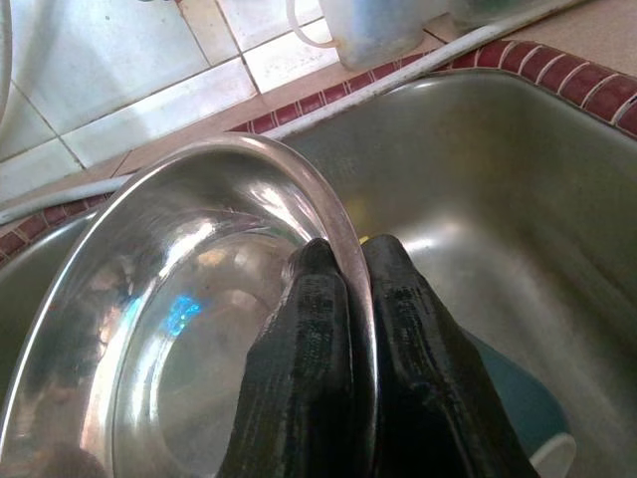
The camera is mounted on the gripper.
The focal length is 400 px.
Is pixel (x=576, y=326) less than 4.2 inches away from where the picture was taken? Return a boolean. False
Compute the depth of pixel (x=331, y=221) in camera coordinates. 3.6 inches.
Looking at this photo, what's the depth of pixel (x=31, y=65)? 13.0 inches.
Tell me the distance from the viewpoint to pixel (x=288, y=84). 13.6 inches.
What's the distance from my viewpoint to pixel (x=5, y=217)? 13.2 inches.
Tell me the distance from the camera to pixel (x=46, y=75). 13.2 inches.
Next, the distance between pixel (x=331, y=221) and pixel (x=539, y=147). 6.6 inches.
